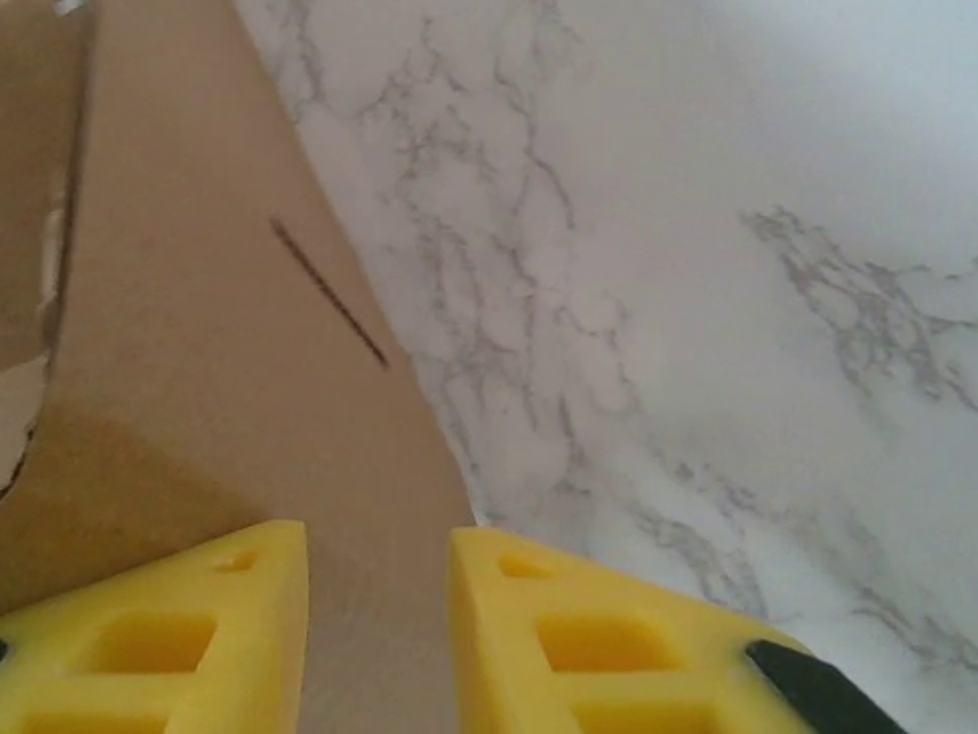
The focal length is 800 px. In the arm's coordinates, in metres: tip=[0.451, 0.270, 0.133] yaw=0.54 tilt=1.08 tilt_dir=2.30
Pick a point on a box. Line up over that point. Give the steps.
Box: pixel (21, 178)
Where the gripper would land: (541, 687)
Error right in the picture ~ -0.041 m
Error up in the picture ~ 0.046 m
Picture right, in the arm's axes = (cos(yaw), sin(yaw)) = (cos(0.54), sin(0.54)) = (0.858, 0.514)
Picture up, in the arm's axes = (-sin(yaw), cos(yaw)) = (-0.514, 0.858)
Move = error right * picture right + error up * picture up = -0.041 * (0.858, 0.514) + 0.046 * (-0.514, 0.858) = (-0.059, 0.018) m
New position = tip + move = (0.451, 0.270) + (-0.059, 0.018) = (0.392, 0.288) m
Length of the move = sqrt((-0.059)**2 + 0.018**2) = 0.062 m
Lined up to begin with (within 0.02 m)? 0.062 >= 0.02, so no
